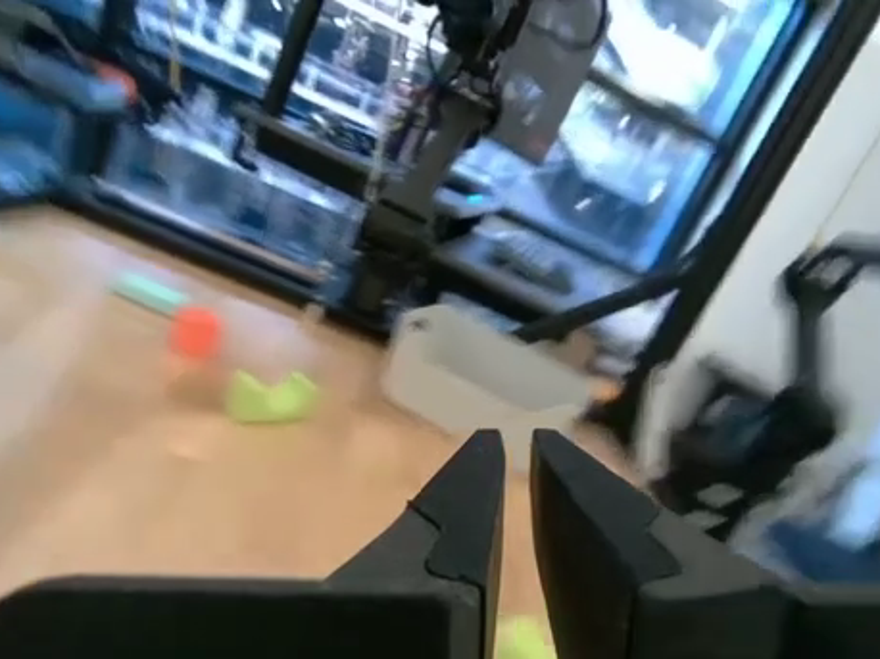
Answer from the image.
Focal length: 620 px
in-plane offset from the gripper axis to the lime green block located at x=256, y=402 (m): left: 0.165 / down: 0.143
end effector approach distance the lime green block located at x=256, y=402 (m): 0.335
